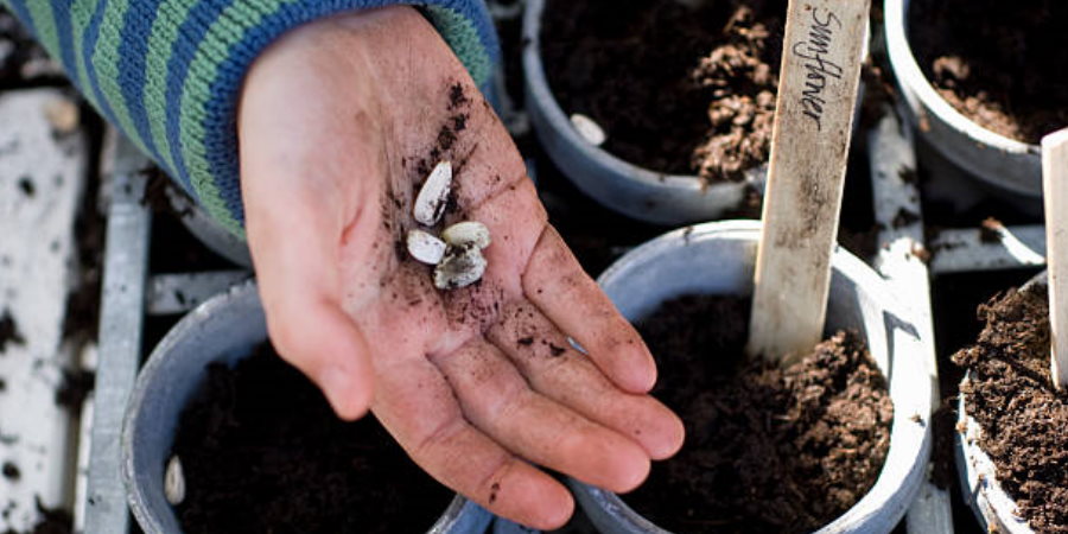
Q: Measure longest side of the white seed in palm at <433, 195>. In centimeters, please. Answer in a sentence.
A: In the real world, the longest dimension of the white seed in palm at <433, 195> is about 1.8 cm.
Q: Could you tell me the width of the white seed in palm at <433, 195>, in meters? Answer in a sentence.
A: The breadth of the white seed in palm at <433, 195> is about 0.008 m.
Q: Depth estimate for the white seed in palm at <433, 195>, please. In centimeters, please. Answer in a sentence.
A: The camera is separated from the white seed in palm at <433, 195> by 51.0 cm.
